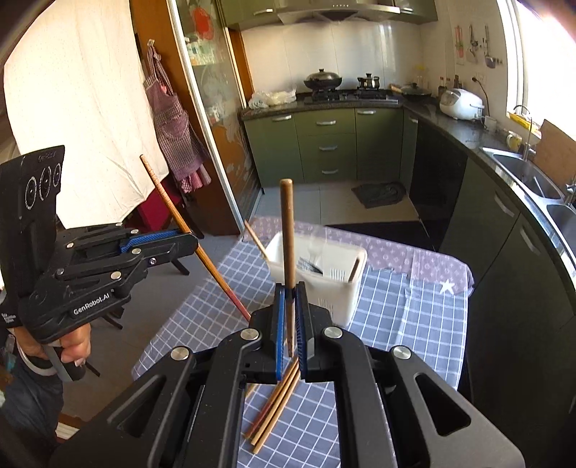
- Estimate the camera's range to pixel column 126, row 350.
Options: 0.6 m | 0.4 m | 1.1 m
- 1.1 m
- Which one is more distant from the lens: pixel column 348, row 126 or pixel column 433, row 225?
Options: pixel column 348, row 126 | pixel column 433, row 225
- pixel column 348, row 126
- Camera-wise, pixel column 118, row 365 or pixel column 365, row 89, which is closer?
Options: pixel column 365, row 89 | pixel column 118, row 365
- pixel column 118, row 365
- What's the as-the-crow-flies distance from pixel column 348, row 126 to pixel column 118, row 365?
Options: 2.5 m | 4.2 m
- 2.5 m
- quick q: pixel column 429, row 88 under 0.94 m from the cam?
Options: Yes | No
- No
- Give me the range from the camera to pixel column 229, row 107.
Options: 2.7 m | 1.4 m | 0.7 m
- 1.4 m
